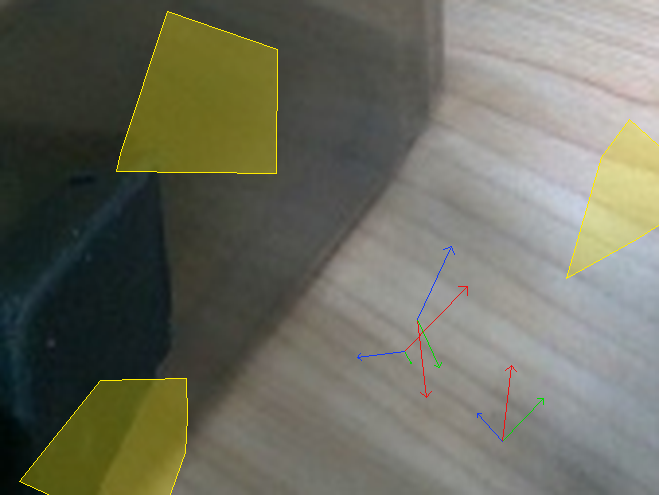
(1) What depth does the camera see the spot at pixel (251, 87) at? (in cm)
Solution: 11.2 centimeters
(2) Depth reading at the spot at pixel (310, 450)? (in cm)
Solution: 14.5 centimeters
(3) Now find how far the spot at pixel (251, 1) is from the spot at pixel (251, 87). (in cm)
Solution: 1.2 centimeters
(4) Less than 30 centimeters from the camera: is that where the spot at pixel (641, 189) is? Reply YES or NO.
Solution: YES
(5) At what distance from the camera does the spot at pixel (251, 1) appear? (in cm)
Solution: 11.2 centimeters
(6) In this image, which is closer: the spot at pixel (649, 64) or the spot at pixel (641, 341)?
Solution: The spot at pixel (641, 341)
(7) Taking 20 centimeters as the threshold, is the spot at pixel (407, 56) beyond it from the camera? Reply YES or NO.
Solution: NO
